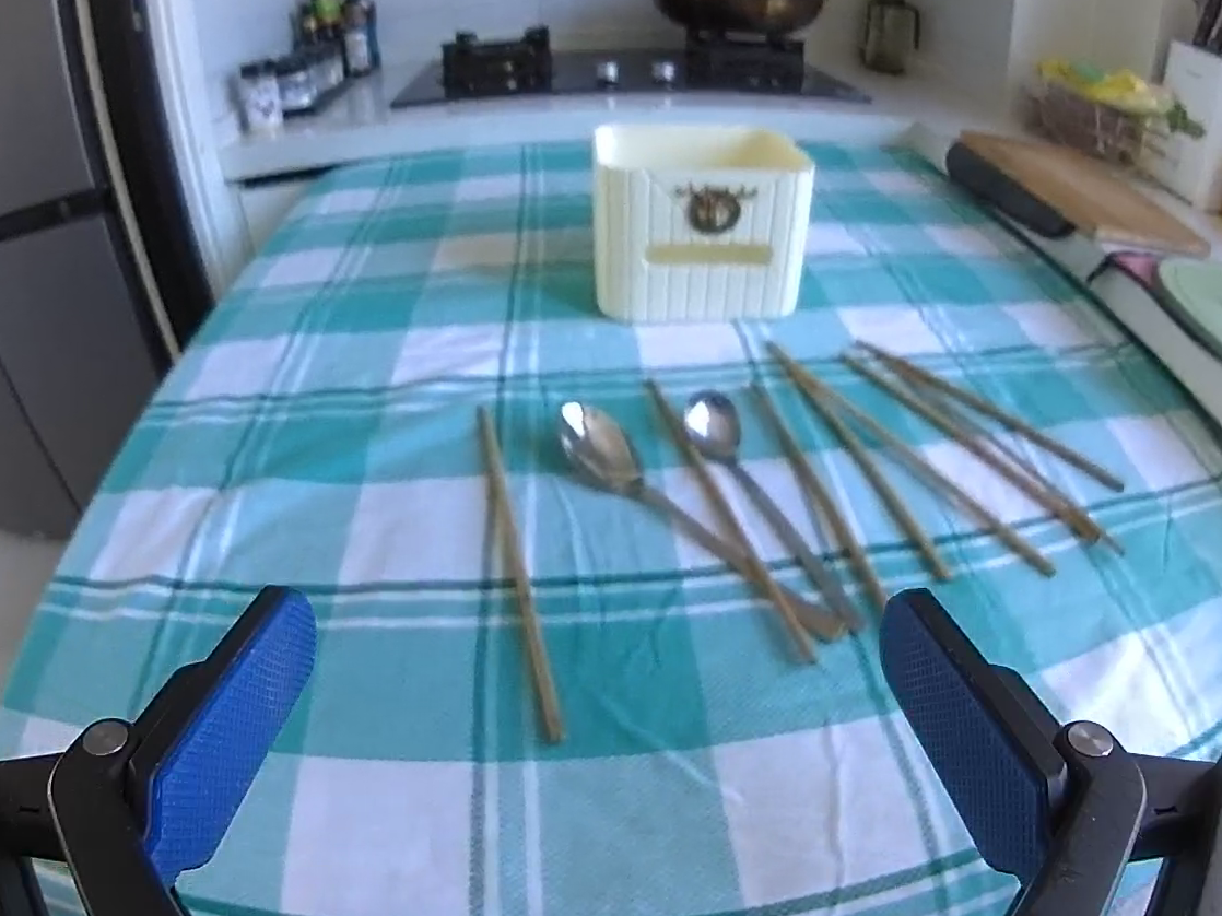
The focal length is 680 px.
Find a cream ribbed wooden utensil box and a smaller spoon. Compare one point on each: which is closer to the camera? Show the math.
Cream ribbed wooden utensil box: pixel (698, 212), depth ≈ 46.3 cm
Smaller spoon: pixel (711, 420), depth ≈ 40.1 cm
Compare the depths: 40.1 < 46.3
Closer: smaller spoon
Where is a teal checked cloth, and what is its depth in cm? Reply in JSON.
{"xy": [741, 859], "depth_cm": 21.1}
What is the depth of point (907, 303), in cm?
54.8
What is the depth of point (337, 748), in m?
0.252
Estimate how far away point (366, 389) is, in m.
0.460
